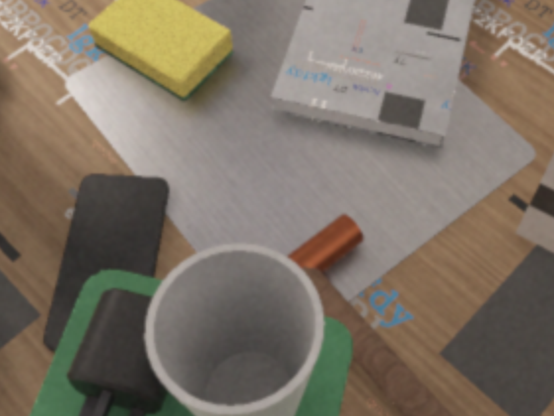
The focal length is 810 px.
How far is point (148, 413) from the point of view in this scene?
387 millimetres

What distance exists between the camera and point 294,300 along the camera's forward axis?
0.336 metres

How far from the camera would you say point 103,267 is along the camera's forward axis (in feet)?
2.037

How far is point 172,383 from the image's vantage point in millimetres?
300

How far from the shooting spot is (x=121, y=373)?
14.33 inches

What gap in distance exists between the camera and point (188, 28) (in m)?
0.702

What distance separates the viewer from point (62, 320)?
1.975 ft

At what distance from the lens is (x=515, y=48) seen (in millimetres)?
722
